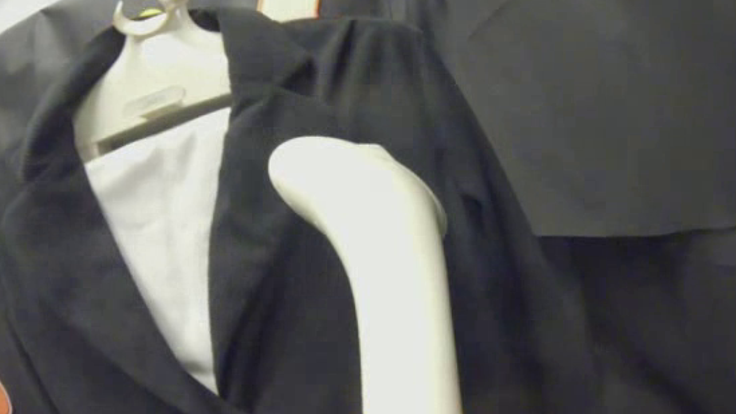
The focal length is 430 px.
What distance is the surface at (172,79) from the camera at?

Around 0.290 meters

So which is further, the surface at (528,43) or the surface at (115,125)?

The surface at (528,43)

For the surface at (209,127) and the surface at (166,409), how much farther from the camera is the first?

Around 0.048 meters

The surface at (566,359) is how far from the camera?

Around 0.282 meters

